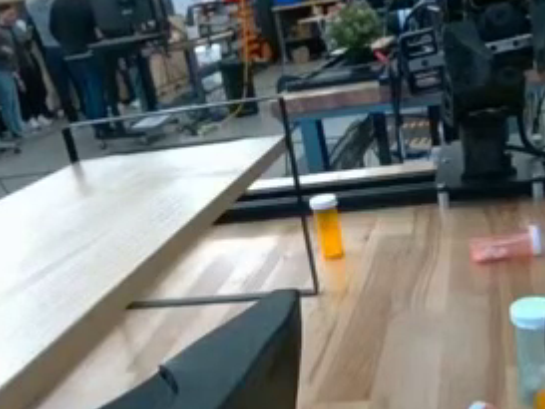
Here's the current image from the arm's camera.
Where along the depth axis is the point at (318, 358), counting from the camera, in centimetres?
about 48 centimetres
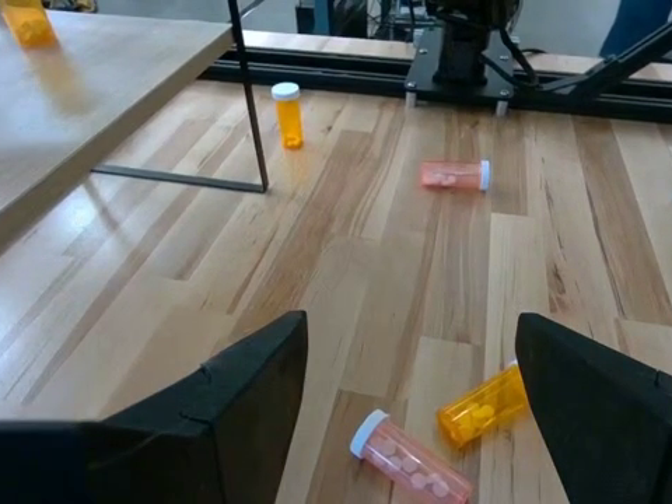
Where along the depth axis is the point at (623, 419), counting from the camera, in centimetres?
about 6 centimetres
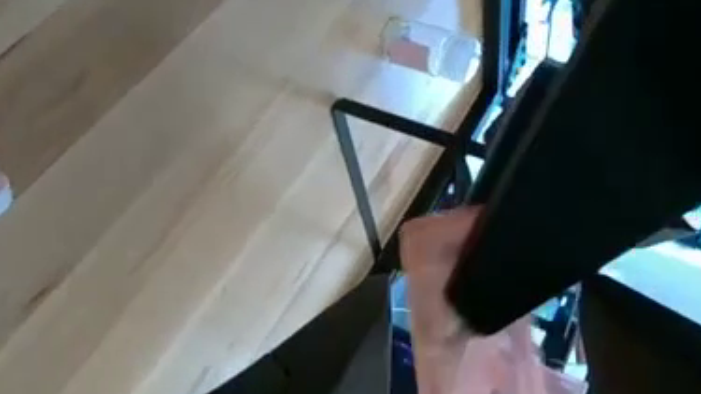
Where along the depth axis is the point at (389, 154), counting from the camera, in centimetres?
about 50 centimetres
